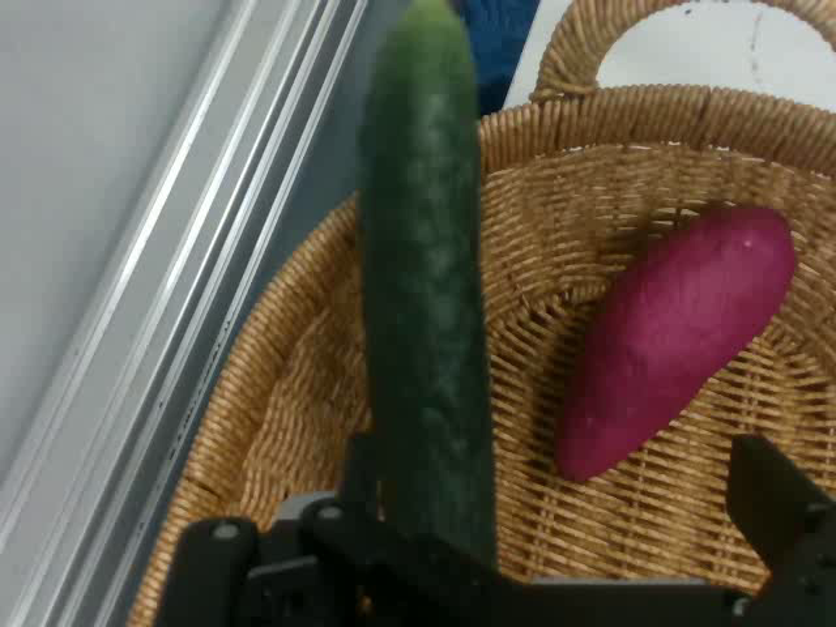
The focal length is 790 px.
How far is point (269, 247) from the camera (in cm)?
46.5
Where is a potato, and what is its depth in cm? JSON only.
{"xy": [683, 310], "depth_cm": 25.2}
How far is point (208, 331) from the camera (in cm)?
43.9
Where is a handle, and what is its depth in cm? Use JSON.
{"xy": [593, 25], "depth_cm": 24.2}
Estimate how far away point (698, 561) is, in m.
0.27
